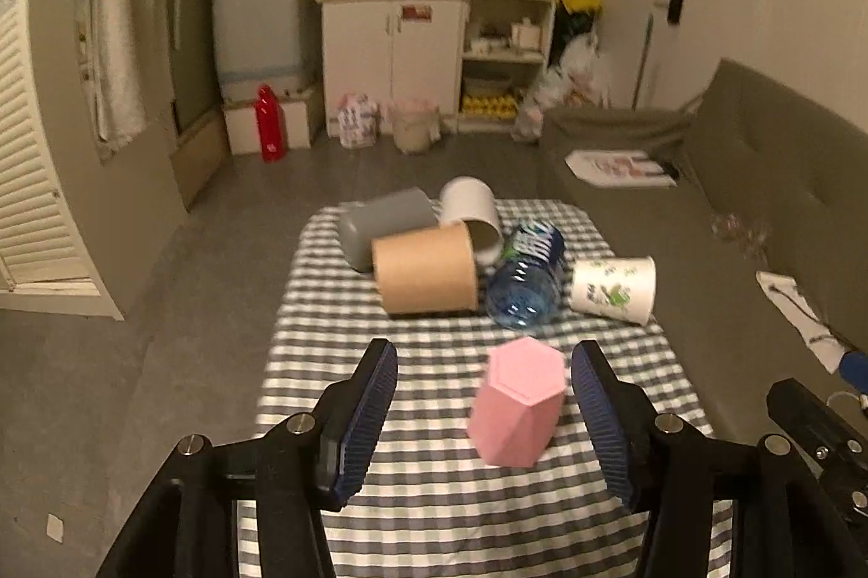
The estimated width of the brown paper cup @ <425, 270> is 0.09 meters.
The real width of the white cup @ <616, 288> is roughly 0.06 meters.
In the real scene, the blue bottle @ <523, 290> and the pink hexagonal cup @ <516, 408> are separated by 0.15 meters, point to point.
